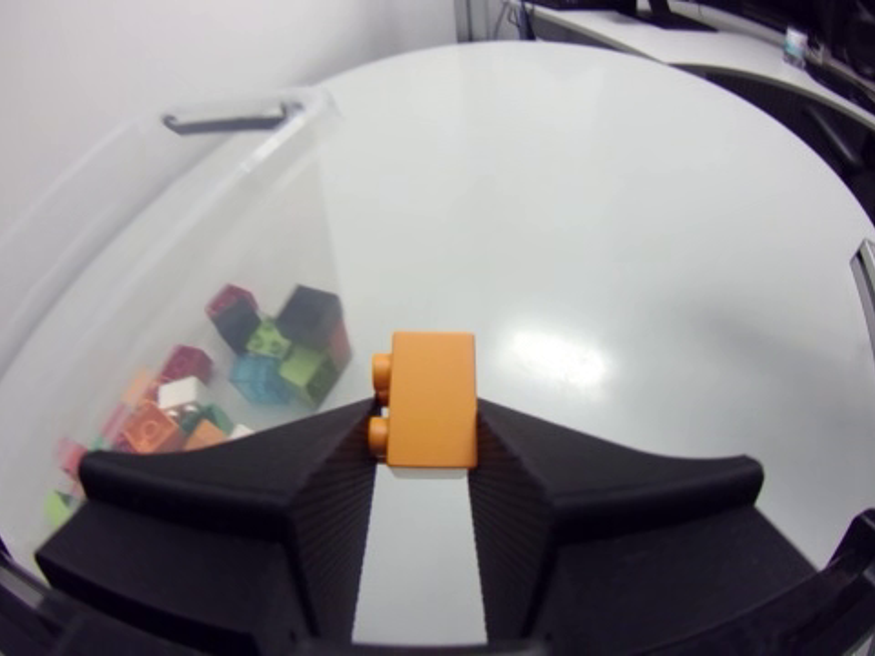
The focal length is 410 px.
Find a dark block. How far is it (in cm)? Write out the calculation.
Location: (310, 316)
Edges: (300, 343), (319, 290)
Size in the image = √((319 − 300)² + (343 − 290)²) = 56 px
Physical size ≈ 3.1 cm
Distance from the camera = focal length × physical size / size in the image = 410 × 3.1 / 56 = 22.7 cm
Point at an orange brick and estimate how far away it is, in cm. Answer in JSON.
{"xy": [152, 434], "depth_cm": 12.4}
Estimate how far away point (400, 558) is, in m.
0.193
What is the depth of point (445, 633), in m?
0.162
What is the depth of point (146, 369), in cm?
11.6
